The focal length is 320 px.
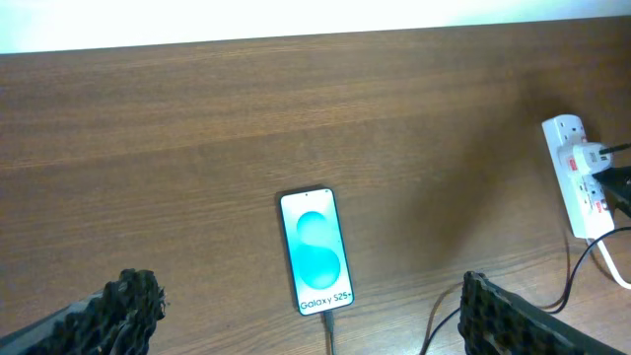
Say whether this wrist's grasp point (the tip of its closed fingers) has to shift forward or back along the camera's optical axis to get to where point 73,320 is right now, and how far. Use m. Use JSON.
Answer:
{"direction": "back", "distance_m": 0.031}

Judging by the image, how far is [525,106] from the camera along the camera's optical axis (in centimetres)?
56.0

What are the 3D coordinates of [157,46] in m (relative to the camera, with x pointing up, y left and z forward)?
(0.181, 0.219, 0.437)

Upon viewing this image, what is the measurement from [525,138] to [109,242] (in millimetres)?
647

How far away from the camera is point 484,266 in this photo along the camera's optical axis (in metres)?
0.484

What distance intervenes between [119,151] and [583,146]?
674mm

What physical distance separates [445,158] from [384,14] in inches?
9.50

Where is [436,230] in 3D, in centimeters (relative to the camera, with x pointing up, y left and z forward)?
(-7.7, -17.9, 47.8)

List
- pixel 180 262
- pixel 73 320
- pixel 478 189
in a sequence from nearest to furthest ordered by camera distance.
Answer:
pixel 73 320 < pixel 180 262 < pixel 478 189

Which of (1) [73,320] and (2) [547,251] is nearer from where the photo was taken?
(1) [73,320]

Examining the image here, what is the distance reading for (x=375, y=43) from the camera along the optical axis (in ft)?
1.689

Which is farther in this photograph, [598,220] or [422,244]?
[598,220]

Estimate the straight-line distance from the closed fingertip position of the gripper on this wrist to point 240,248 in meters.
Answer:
0.338

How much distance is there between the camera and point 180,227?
403mm

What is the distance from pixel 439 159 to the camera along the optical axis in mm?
501

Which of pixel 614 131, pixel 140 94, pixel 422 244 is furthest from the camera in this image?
pixel 614 131

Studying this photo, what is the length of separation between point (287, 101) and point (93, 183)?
0.271 m

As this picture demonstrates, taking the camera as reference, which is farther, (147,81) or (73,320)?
(147,81)

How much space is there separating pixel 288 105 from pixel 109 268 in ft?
1.011

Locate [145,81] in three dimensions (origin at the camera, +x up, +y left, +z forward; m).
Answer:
(0.130, 0.229, 0.425)

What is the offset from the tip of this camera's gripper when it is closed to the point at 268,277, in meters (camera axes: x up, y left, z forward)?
(-0.094, 0.061, 0.319)

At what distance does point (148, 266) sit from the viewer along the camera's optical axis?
0.387 metres

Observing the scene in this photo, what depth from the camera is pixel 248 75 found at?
1.504 feet

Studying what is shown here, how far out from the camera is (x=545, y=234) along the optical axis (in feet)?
1.703

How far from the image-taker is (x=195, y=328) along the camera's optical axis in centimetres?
38.5

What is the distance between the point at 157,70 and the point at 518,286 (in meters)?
0.617

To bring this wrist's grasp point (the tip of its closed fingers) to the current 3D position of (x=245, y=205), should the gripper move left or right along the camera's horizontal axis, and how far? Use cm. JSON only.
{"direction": "left", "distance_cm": 9.4}
